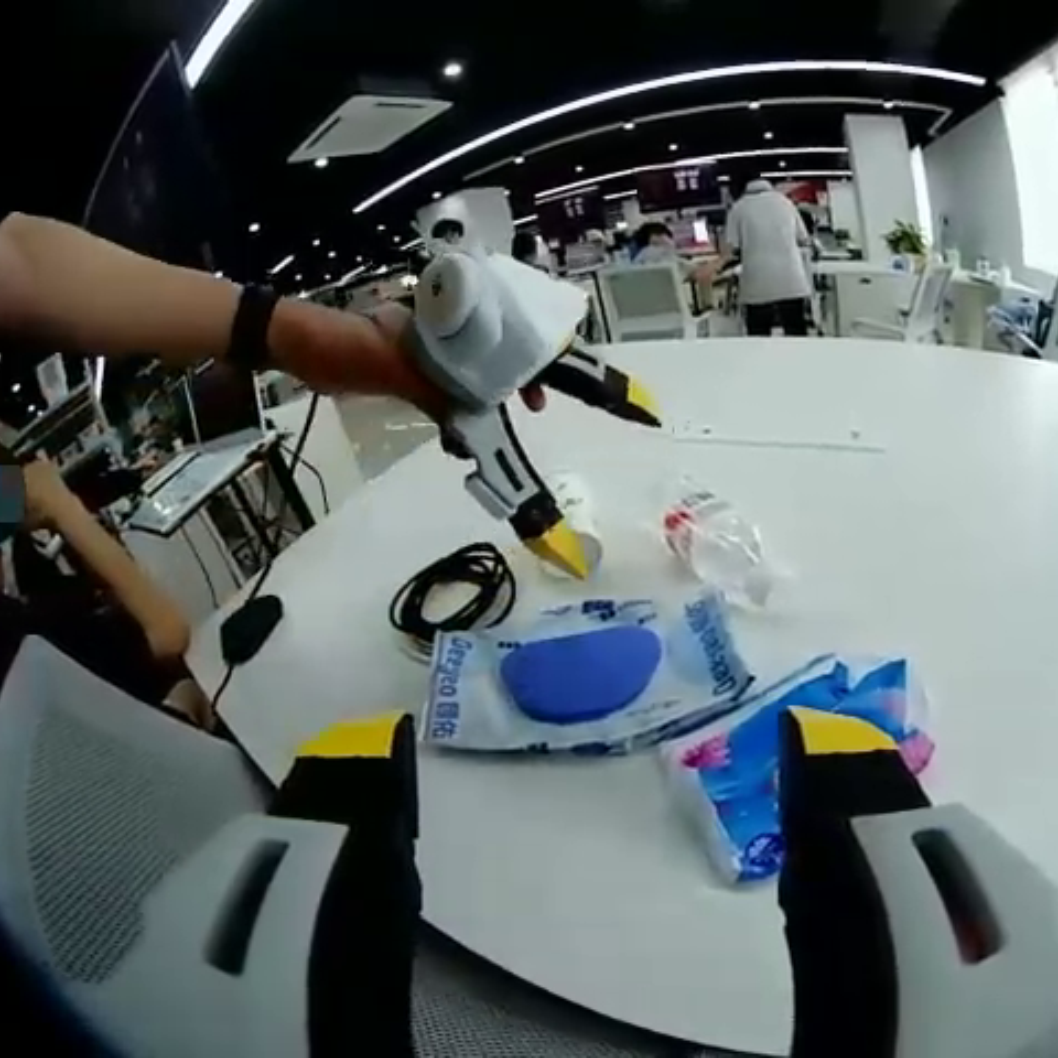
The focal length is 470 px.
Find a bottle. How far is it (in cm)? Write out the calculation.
Location: (708, 534)
Opposite edges: (695, 571), (742, 519)
Size in the image = √((742 - 695)² + (571 - 519)²) = 70 px
Physical size ≈ 5.3 cm
Distance = focal length · physical size / size in the image = 470 · 5.3 / 70 = 35.6 cm
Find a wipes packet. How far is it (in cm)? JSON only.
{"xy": [684, 677], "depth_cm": 27.4}
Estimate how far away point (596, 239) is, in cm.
312.1
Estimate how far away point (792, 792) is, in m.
0.077
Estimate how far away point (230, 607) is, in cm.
47.5
